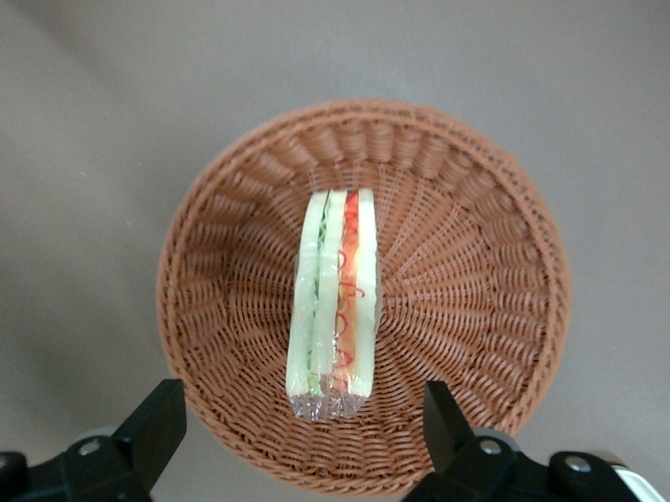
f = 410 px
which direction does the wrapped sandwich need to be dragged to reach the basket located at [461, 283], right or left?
Right
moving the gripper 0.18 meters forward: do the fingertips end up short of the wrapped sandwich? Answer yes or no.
No
